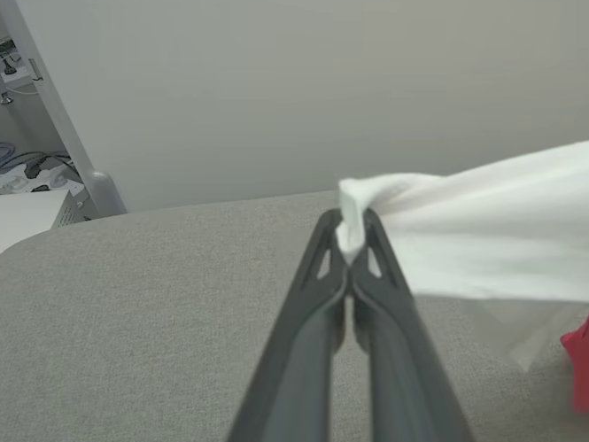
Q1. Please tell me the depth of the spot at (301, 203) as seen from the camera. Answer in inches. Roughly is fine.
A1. Approx. 21 inches

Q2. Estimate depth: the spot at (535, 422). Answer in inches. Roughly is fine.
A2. Approx. 13 inches

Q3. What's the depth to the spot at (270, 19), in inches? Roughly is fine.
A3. Approx. 23 inches

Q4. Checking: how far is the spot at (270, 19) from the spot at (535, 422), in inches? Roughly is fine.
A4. Approx. 22 inches

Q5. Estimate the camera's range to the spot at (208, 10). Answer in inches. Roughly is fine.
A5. Approx. 23 inches

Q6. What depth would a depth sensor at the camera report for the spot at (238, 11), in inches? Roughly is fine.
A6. Approx. 23 inches

